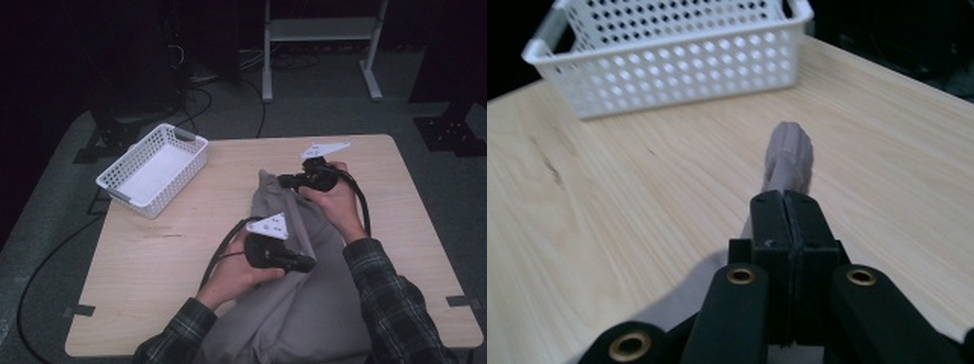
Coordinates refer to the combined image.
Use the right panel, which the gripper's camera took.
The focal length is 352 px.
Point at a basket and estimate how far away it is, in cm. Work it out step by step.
Pixel: (671, 49)
Opposite edges: (523, 59), (797, 59)
Size in pixels = 797 − 523 = 274 px
Actual size ≈ 25.2 cm
Depth = focal length × actual size / size in pixels = 352 × 25.2 / 274 = 32.4 cm
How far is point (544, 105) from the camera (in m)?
0.401
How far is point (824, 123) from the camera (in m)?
0.329
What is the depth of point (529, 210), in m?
0.294
